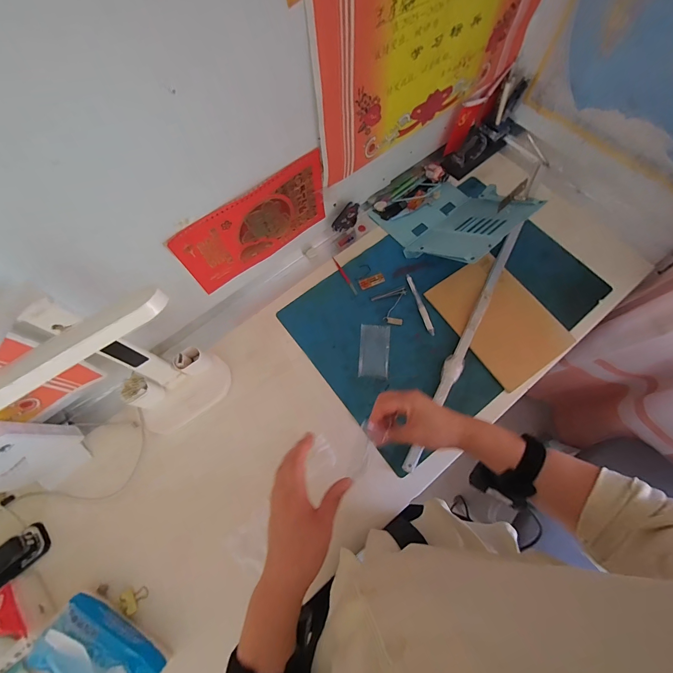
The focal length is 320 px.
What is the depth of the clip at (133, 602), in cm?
49.5
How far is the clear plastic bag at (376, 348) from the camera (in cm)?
62.2
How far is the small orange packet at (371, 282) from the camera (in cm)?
67.6
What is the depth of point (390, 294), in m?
0.658
